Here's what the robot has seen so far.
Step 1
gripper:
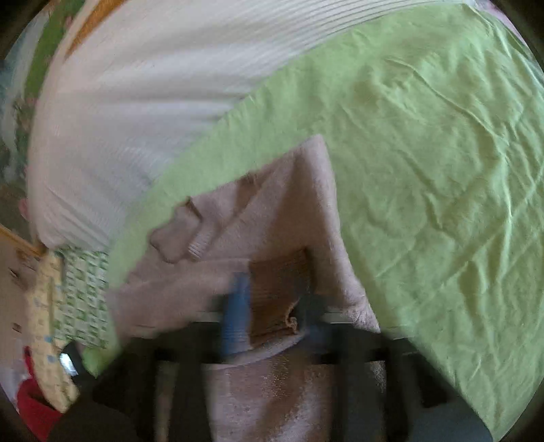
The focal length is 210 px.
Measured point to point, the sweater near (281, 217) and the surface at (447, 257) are 14.6 cm apart.
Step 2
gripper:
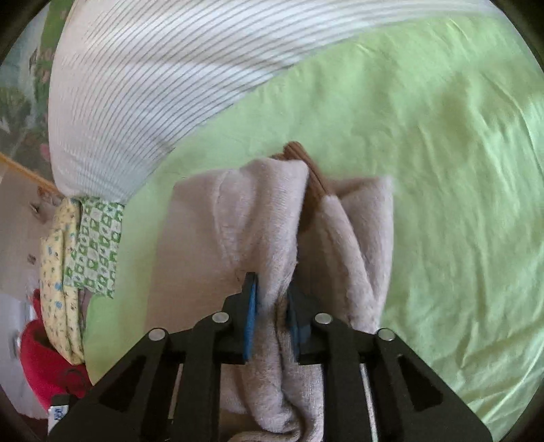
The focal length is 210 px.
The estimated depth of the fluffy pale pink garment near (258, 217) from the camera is 13.9 cm.
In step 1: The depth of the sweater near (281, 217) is 19.5 cm.
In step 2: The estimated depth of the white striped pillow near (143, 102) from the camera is 23.8 cm.
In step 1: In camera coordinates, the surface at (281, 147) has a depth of 24.9 cm.
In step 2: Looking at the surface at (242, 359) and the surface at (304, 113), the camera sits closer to the surface at (242, 359).
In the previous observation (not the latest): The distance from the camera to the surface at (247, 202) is 24.2 cm.
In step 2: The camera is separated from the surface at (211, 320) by 7.6 cm.
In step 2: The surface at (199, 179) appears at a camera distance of 19.8 cm.
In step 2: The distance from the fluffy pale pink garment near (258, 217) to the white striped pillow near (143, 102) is 28.6 cm.
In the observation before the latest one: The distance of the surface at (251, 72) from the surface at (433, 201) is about 30.0 cm.
